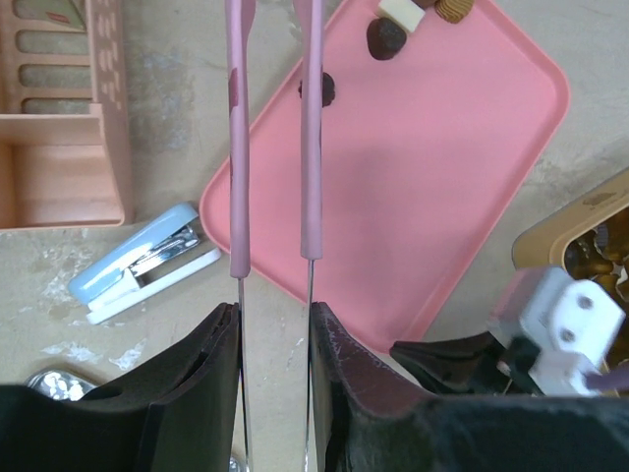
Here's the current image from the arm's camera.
Is the orange organiser near (3, 177) neither right of the centre nor in the exact middle of the photo? -> Yes.
From the camera's view, which way would the blue stapler have to be slid to move it toward the gripper, left or right? -> Right.
If you stood in front of the camera looking at it, would the gridded gold box near (556, 236) be on your left? -> Yes.
